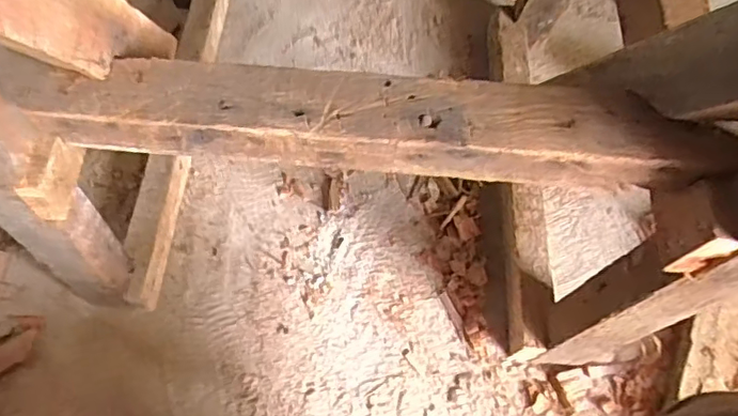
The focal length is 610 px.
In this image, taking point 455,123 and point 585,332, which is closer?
point 455,123

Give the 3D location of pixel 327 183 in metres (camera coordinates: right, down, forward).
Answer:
(-0.059, -0.033, 0.812)

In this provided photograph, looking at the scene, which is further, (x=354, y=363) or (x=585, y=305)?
(x=354, y=363)

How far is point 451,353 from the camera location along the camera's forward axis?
29.04 inches

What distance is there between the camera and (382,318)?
74.3cm

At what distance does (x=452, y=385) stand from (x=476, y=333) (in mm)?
68

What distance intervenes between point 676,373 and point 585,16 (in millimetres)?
533

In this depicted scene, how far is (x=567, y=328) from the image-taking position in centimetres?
64.2

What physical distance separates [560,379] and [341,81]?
0.476 m

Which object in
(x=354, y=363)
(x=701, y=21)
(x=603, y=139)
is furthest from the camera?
(x=354, y=363)

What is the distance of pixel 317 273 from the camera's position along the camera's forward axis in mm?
757

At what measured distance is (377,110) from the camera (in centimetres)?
42.7

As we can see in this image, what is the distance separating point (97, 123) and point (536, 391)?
0.563 metres

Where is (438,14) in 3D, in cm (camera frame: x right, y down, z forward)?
(9.8, -29.2, 94.4)

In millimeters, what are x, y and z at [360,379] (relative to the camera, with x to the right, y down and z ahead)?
(-14, 197, 713)

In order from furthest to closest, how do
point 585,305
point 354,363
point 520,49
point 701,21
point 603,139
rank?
point 520,49
point 354,363
point 585,305
point 603,139
point 701,21

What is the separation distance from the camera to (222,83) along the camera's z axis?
16.46 inches

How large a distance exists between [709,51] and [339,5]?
640mm

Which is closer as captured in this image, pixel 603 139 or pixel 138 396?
pixel 603 139

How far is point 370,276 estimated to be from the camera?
2.503ft

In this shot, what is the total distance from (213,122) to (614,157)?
0.880ft

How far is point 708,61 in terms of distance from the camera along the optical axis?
0.385 m

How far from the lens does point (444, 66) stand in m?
0.923
